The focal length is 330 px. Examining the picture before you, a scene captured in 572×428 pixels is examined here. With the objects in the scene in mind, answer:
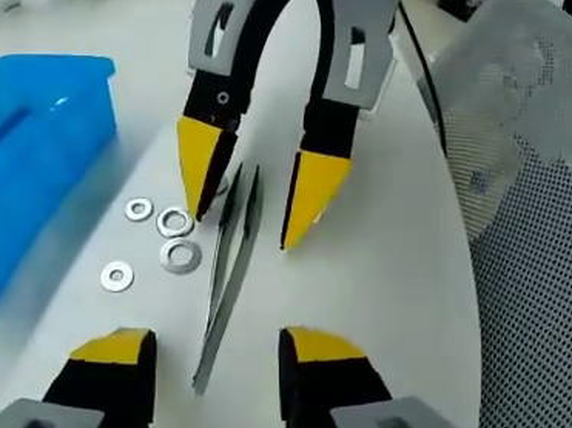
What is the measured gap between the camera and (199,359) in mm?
121

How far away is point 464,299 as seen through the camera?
0.159 metres

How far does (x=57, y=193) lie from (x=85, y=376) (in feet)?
0.394

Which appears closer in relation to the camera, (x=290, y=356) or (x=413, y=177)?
(x=290, y=356)

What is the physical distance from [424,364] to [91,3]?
0.599 m

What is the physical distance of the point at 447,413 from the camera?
4.71 inches

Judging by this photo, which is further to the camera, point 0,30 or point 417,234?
point 0,30

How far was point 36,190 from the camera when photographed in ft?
0.410

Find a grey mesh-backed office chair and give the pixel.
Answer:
[554,197]

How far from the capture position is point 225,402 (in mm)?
112

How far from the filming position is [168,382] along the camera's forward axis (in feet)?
0.368

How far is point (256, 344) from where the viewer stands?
0.427ft

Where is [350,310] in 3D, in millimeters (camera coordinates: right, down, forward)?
(32, 45, 147)

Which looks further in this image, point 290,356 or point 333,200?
point 333,200

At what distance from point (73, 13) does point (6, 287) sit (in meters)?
0.451

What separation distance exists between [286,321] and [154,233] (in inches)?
3.04

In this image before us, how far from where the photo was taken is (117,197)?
0.162 meters

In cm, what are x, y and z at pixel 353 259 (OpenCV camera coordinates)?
(3.5, 2.3, 16.4)
